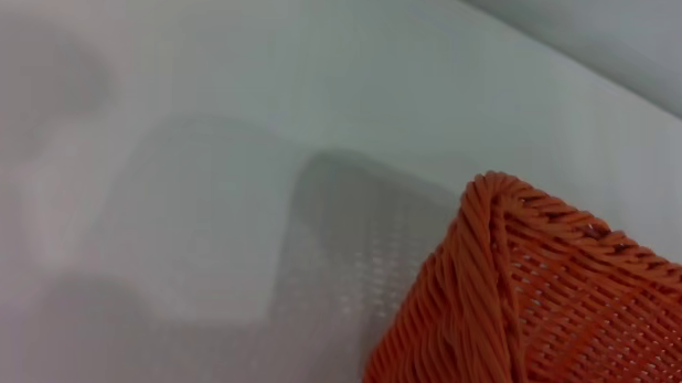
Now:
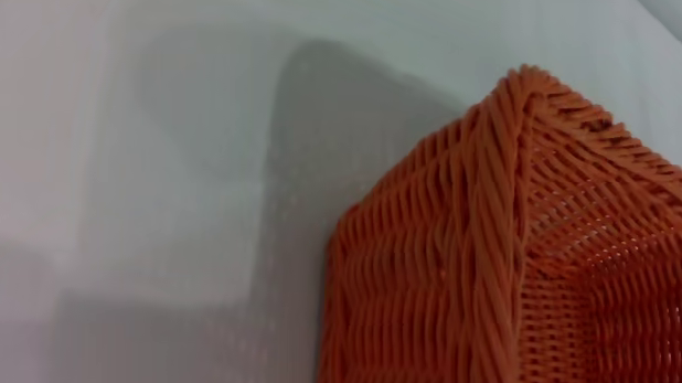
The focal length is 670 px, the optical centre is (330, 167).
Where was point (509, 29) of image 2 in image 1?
[576, 195]
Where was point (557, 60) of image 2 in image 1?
[632, 217]
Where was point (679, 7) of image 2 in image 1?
out of view
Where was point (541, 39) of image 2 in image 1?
[612, 199]
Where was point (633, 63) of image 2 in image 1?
out of view
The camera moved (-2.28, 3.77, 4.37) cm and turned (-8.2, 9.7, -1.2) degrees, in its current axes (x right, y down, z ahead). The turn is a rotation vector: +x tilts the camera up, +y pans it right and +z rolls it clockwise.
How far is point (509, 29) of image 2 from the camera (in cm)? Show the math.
Same point in image 1: (576, 195)
Lens distortion: small
Without the rotation = (576, 195) rotated by (8.2, -9.7, 1.2) degrees = (455, 103)
Shift in y = 103 - 29 = 74 px
Pixels from centre = 103 - 167 = -64 px
Depth = (focal length * move down - pixels from centre * move ahead) / shift = (670 * 3.77 - (-64) * 4.37) / 74 = (2525.9 - (-279.68)) / 74 = 2805.58 / 74 = 37.9 cm
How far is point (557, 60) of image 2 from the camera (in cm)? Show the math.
Same point in image 1: (632, 217)
Lens distortion: small
Without the rotation = (632, 217) rotated by (8.2, -9.7, 1.2) degrees = (504, 125)
Shift in y = 125 - 60 = 65 px
Pixels from centre = 125 - 167 = -42 px
Depth = (focal length * move down - pixels from centre * move ahead) / shift = (670 * 3.77 - (-42) * 4.37) / 65 = (2525.9 - (-183.54)) / 65 = 2709.44 / 65 = 41.7 cm
